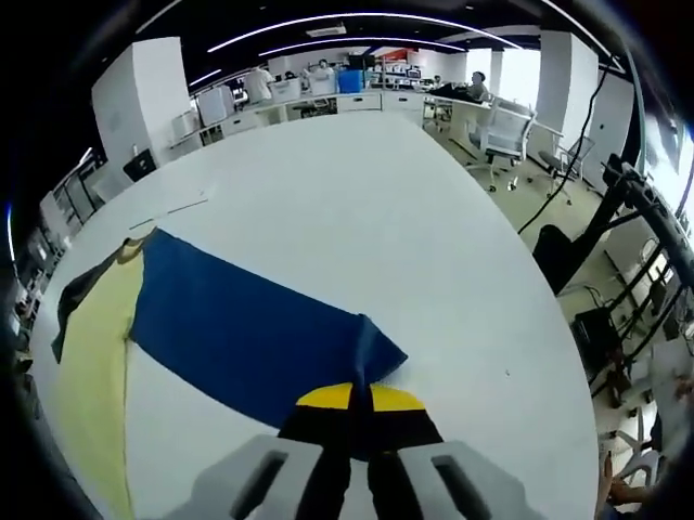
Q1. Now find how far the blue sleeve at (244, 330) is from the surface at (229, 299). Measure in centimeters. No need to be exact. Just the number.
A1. 4

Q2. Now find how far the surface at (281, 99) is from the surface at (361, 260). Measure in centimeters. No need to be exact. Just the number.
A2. 217

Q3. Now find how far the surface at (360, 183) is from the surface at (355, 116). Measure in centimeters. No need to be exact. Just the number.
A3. 56

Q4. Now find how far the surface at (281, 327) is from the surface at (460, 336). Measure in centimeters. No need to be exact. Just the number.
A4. 14

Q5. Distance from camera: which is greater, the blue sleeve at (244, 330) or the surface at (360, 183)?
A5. surface at (360, 183)

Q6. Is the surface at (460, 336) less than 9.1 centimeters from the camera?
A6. No.

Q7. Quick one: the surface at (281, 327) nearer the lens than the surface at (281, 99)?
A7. Yes.

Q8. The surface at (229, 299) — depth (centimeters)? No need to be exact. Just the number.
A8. 19

